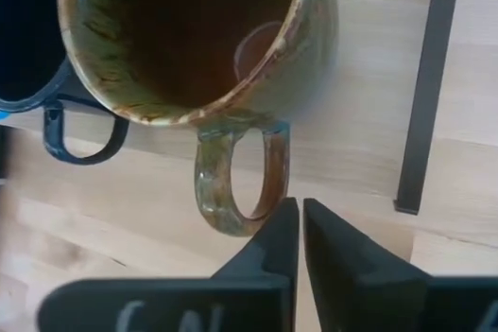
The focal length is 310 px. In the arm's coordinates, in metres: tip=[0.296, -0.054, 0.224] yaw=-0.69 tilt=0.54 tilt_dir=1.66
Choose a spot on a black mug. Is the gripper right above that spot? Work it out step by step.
Black mug: at (24, 70)
Going straight down, the gripper lands at: (373, 182)
Gap right in the picture ≈ -0.196 m
Gap up in the picture ≈ 0.078 m
Picture right, in the arm's axes = (cos(yaw), sin(yaw)) = (cos(-0.69), sin(-0.69)) = (0.771, -0.637)
Picture up, in the arm's axes = (-sin(yaw), cos(yaw)) = (0.637, 0.771)
Move = gap right × picture right + gap up × picture up = -0.196 × (0.771, -0.637) + 0.078 × (0.637, 0.771) = (-0.101, 0.185) m
Goal = tip + move = (0.296, -0.054) + (-0.101, 0.185) = (0.195, 0.131) m
Length of the move = √((-0.101)² + 0.185²) = 0.211 m
Lined up (within 0.02 m)? 0.211 ≥ 0.02, so no
